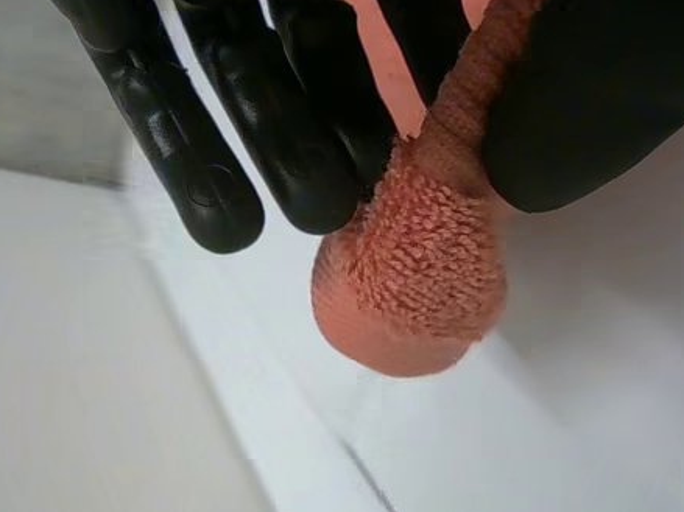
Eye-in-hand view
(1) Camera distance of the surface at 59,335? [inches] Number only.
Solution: 18
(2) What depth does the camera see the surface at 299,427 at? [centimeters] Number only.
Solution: 35
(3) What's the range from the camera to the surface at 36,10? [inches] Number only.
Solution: 25
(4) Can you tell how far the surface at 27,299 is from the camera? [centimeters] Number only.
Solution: 48
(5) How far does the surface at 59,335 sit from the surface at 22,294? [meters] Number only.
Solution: 0.06
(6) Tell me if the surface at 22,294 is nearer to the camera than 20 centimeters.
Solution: Nope
